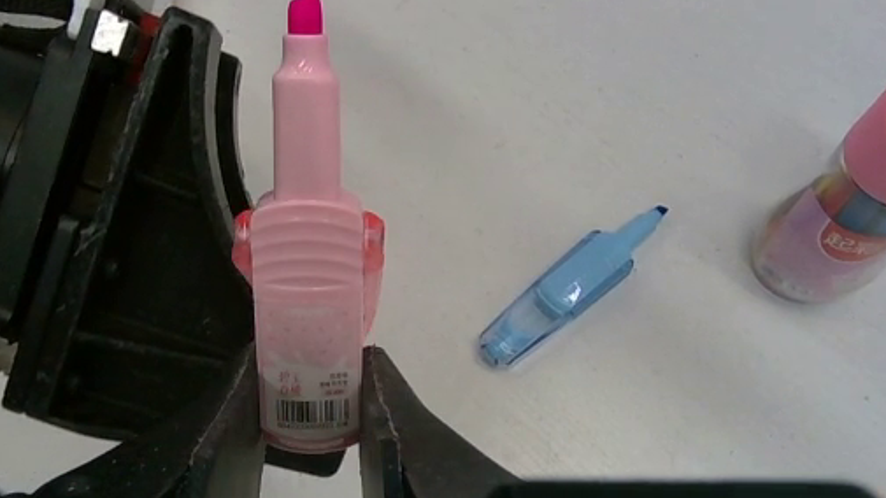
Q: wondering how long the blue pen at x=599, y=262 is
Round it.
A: Around 12 centimeters long.
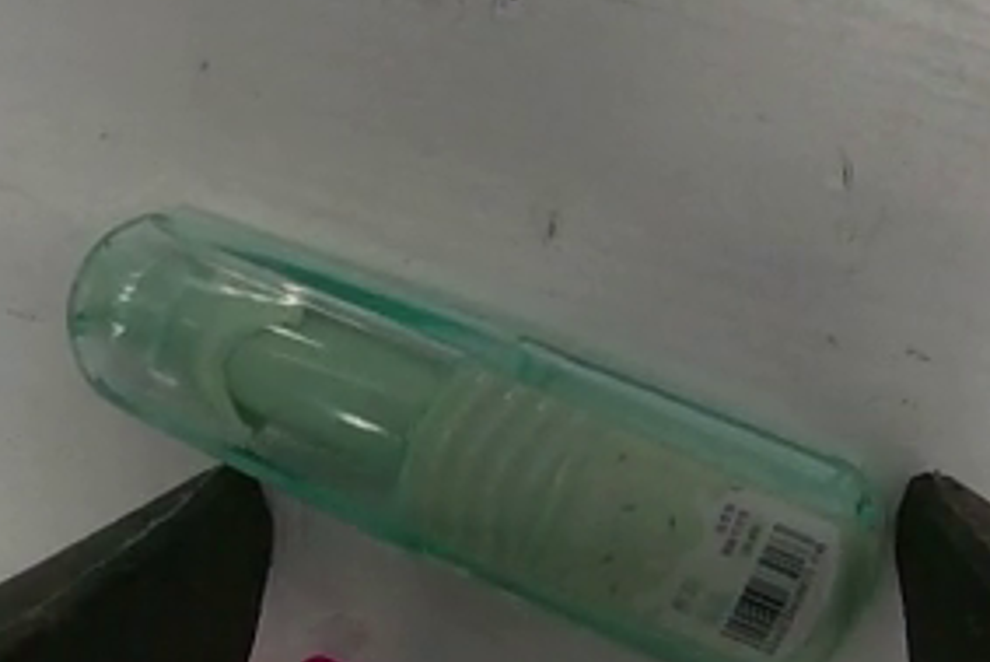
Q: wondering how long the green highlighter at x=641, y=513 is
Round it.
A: Around 9 centimeters long.
